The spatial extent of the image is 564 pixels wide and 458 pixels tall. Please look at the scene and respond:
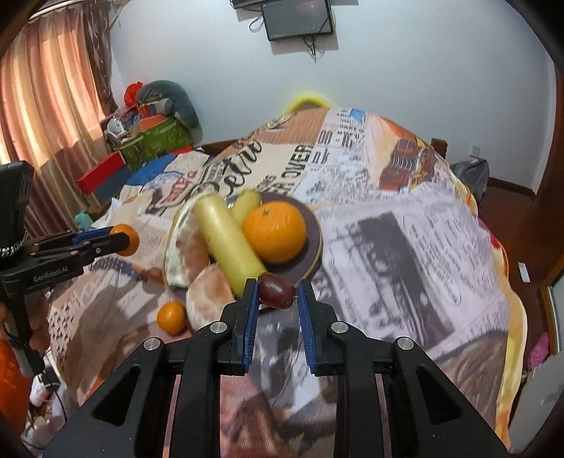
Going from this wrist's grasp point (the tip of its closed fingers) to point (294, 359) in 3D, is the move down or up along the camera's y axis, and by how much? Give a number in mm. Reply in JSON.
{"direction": "down", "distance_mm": 65}

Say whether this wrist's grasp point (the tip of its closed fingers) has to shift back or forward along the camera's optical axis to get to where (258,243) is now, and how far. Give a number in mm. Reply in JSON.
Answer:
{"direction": "forward", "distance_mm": 79}

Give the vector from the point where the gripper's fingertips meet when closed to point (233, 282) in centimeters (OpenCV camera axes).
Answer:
(-3.8, 0.7, 5.9)

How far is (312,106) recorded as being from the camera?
1.241 metres

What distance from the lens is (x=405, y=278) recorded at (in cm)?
19.3

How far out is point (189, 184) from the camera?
42.2cm

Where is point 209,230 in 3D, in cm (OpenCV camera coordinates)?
(-6.3, -0.3, 20.1)

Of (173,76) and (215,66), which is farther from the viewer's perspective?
(173,76)

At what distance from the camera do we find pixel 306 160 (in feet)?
1.504

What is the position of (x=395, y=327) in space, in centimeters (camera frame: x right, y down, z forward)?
(10.5, 8.2, 15.8)

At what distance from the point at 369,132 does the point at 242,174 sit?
34.1 cm

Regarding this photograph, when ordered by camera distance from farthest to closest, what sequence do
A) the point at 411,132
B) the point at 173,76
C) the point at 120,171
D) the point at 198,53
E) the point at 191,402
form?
the point at 173,76
the point at 198,53
the point at 120,171
the point at 411,132
the point at 191,402

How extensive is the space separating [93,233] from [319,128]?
0.533m

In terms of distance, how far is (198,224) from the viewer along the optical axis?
211 mm

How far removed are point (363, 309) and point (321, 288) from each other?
4.5 centimetres

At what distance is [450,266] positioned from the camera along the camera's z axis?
19.2 centimetres

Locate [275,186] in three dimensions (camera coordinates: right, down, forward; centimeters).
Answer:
(-0.1, -8.9, 40.7)

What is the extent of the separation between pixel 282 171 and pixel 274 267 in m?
0.280

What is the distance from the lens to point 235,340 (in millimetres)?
73

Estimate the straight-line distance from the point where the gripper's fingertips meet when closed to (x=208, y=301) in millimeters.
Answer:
75

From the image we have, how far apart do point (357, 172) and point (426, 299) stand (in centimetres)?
27.7

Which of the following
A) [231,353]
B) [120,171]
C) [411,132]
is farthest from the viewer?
[120,171]

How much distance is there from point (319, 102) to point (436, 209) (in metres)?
1.254

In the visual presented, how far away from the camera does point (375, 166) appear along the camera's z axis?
1.253ft

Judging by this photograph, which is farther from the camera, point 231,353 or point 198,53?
point 198,53

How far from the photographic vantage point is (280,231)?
8.07 inches

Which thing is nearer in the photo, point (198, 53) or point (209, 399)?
point (209, 399)
